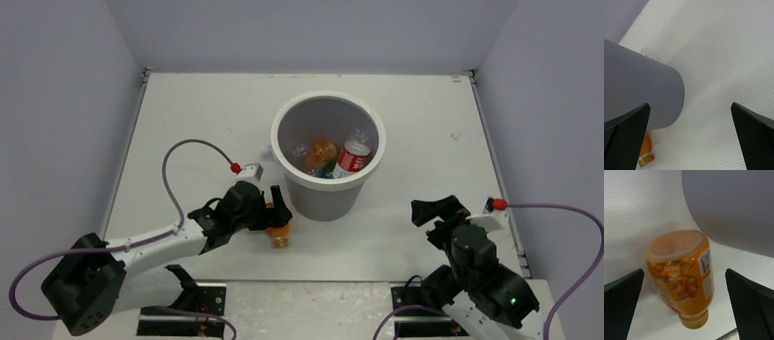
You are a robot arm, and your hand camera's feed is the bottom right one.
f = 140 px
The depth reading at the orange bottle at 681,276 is 4.5 in.
